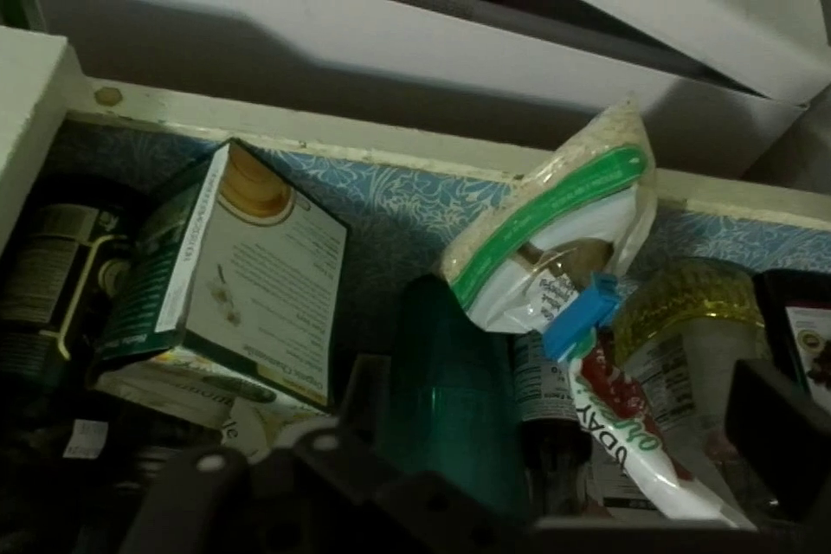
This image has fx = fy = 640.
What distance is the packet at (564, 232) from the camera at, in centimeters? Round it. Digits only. 28
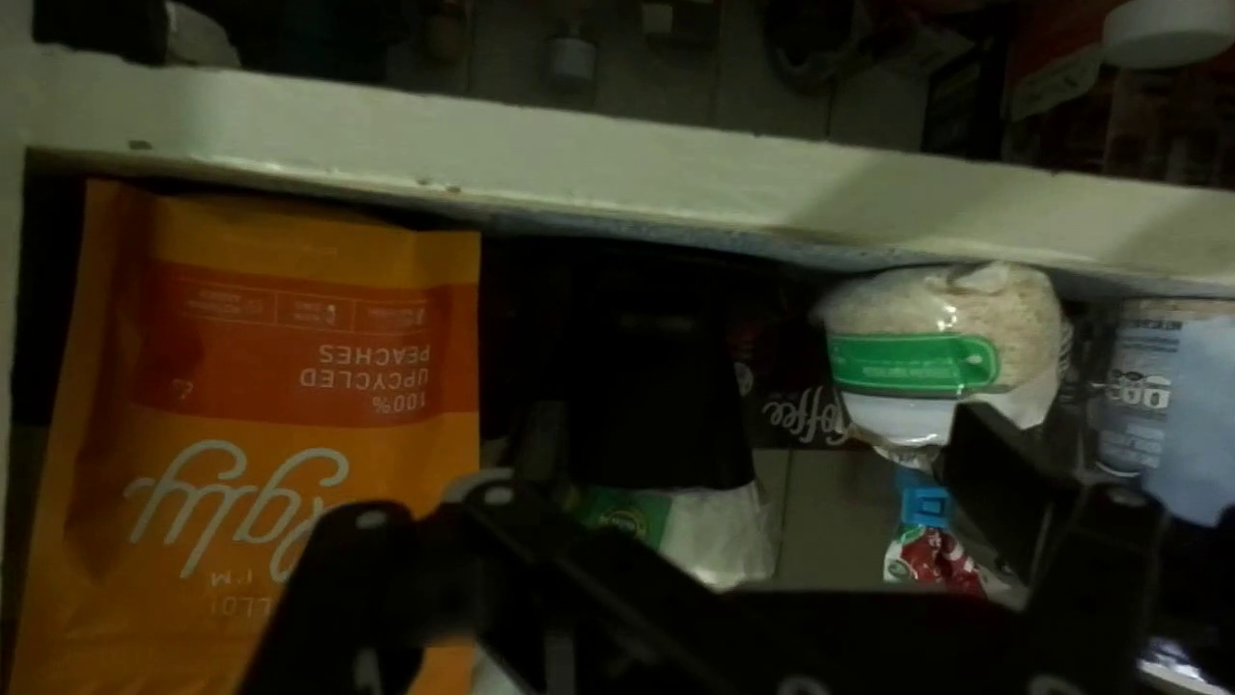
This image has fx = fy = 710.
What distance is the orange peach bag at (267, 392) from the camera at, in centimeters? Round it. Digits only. 20
